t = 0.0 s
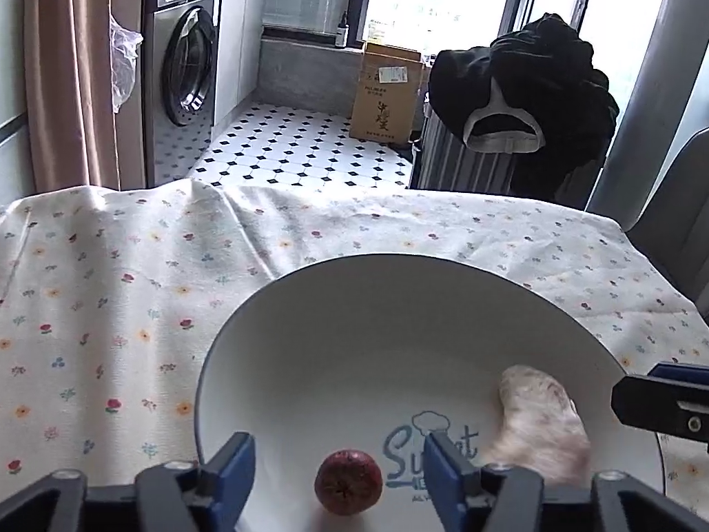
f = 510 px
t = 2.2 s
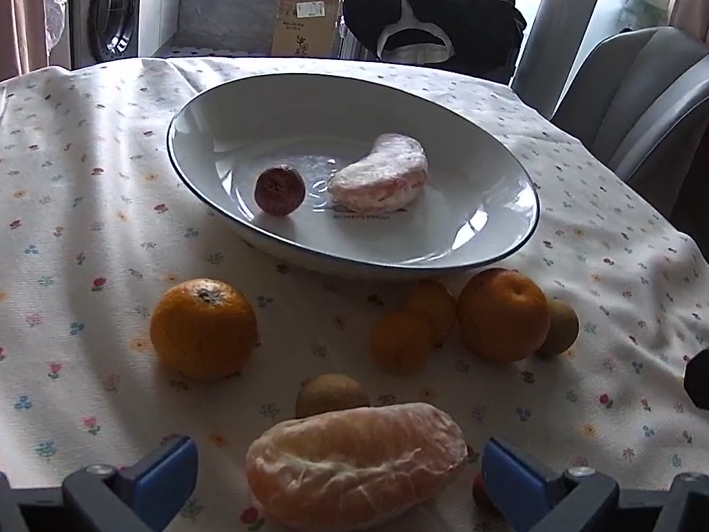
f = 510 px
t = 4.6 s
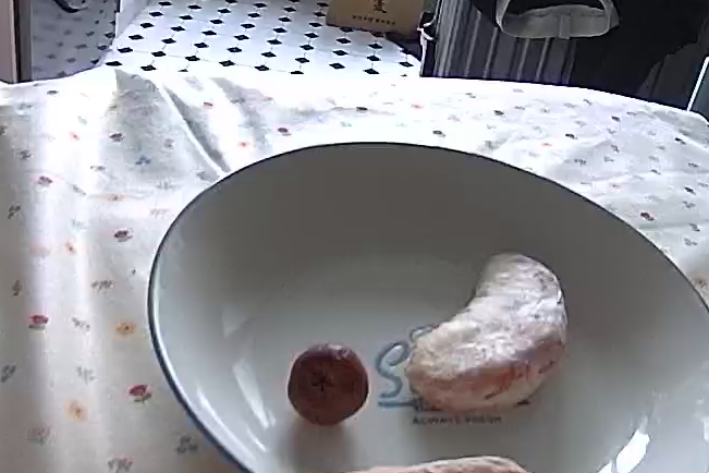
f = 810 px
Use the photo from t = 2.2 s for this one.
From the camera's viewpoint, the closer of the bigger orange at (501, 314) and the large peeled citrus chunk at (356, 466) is the large peeled citrus chunk.
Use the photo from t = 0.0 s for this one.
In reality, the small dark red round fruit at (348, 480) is 1.1 inches wide.
